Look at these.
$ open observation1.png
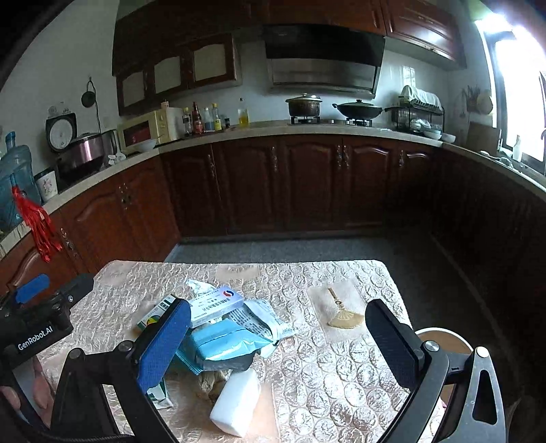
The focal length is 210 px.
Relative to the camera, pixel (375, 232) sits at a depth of 148 cm.
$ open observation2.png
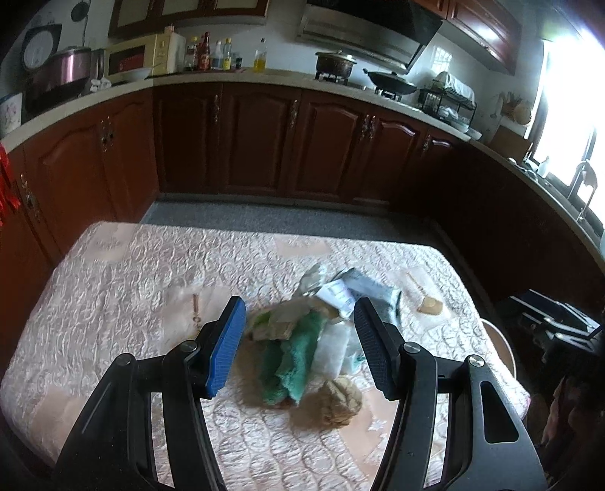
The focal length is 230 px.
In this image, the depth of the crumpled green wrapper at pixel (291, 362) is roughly 22 cm.
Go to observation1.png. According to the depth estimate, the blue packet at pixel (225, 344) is 22 cm from the camera.
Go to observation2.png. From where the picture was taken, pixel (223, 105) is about 95 cm away.
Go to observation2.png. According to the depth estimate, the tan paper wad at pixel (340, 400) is 20 cm from the camera.
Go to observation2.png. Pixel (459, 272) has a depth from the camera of 132 cm.
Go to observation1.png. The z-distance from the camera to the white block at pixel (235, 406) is 18 cm.
